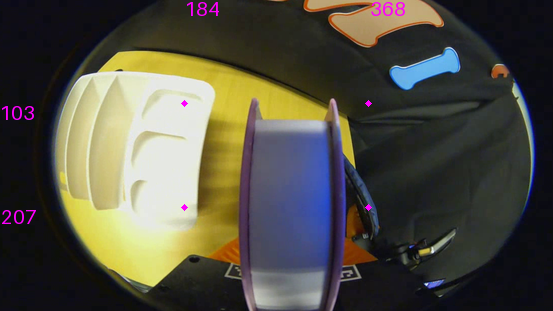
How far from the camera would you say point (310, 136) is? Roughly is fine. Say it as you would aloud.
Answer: Nine centimetres
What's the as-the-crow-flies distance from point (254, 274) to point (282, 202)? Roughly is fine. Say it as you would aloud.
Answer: Five centimetres
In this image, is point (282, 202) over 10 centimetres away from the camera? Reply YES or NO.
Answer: NO
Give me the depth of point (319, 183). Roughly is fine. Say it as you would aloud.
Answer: Eight centimetres
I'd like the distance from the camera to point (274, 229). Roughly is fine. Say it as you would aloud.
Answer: Eight centimetres
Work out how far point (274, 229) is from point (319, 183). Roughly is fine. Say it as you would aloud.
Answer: Four centimetres
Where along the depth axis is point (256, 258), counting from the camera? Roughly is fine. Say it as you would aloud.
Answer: Seven centimetres
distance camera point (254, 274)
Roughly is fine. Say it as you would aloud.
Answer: Seven centimetres
